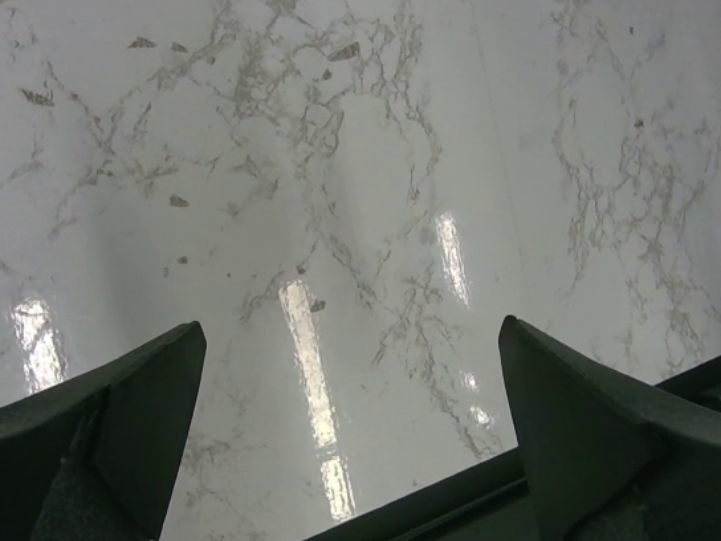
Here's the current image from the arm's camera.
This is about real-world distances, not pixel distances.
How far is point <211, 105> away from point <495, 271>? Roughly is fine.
23 centimetres
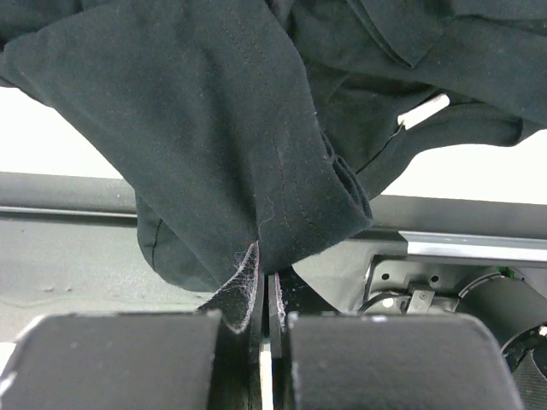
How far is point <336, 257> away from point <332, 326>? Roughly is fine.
23 centimetres
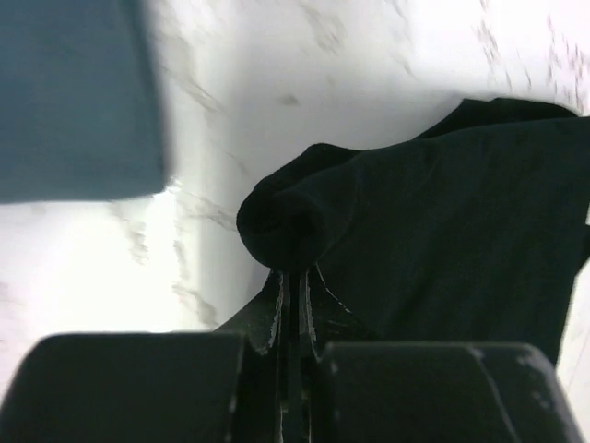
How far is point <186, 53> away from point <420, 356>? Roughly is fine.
20 centimetres
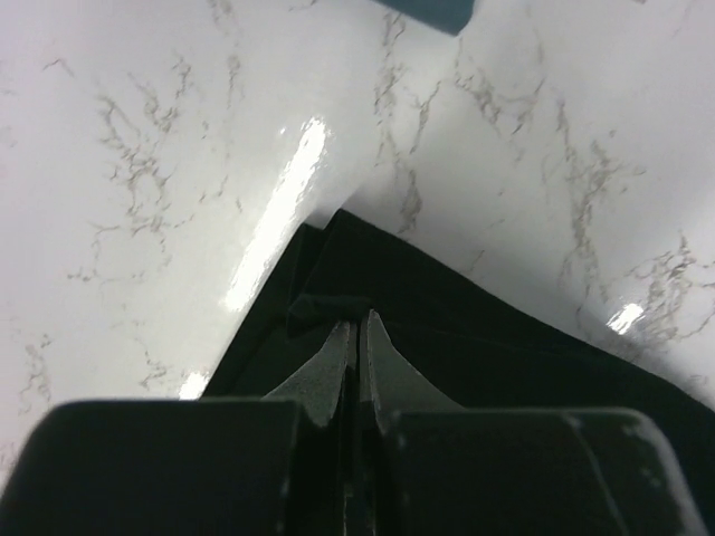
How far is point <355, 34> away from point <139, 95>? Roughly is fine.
12 centimetres
